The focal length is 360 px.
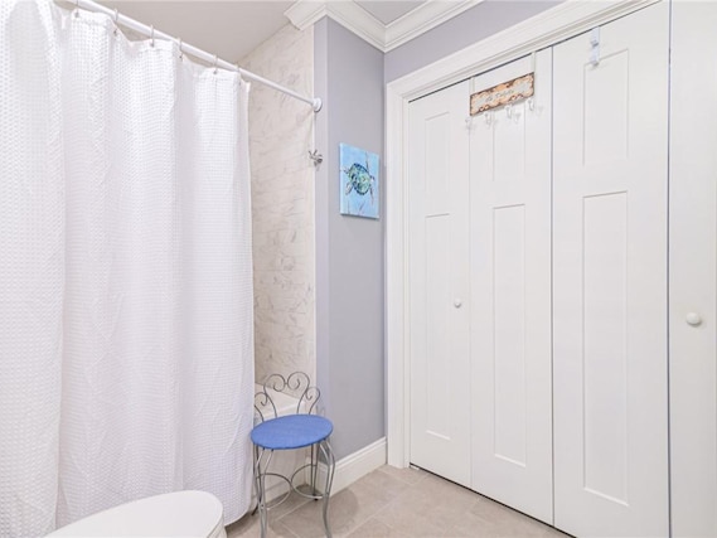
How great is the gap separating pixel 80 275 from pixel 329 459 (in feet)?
3.97

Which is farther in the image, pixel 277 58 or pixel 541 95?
pixel 277 58

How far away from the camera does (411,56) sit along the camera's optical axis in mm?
1898

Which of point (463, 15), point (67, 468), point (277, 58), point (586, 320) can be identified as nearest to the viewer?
point (67, 468)

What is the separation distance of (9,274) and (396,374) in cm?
161

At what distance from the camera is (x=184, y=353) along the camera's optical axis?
141 centimetres

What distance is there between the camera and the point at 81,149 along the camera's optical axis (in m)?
1.17

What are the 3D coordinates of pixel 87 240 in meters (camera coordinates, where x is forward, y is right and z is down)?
(1.17, -0.85, -0.09)

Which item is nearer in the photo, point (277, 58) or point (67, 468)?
point (67, 468)

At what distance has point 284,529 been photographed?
1526 millimetres

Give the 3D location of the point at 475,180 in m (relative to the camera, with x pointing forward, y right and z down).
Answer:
(1.69, 0.56, -0.42)

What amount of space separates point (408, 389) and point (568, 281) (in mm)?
1015

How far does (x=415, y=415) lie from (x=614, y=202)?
140 cm

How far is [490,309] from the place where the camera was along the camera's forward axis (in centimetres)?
166

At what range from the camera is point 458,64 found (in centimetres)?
169

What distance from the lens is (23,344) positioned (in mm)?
1034

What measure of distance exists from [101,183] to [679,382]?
2018 millimetres

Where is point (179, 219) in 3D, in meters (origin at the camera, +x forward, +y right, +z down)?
(1.34, -0.64, -0.18)

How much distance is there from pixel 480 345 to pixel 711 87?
124cm

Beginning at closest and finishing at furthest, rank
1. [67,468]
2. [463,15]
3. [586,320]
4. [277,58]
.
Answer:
[67,468] < [586,320] < [463,15] < [277,58]

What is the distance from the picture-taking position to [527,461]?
1.54 m

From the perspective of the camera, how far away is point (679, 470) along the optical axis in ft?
3.87

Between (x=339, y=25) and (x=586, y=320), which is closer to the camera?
(x=586, y=320)
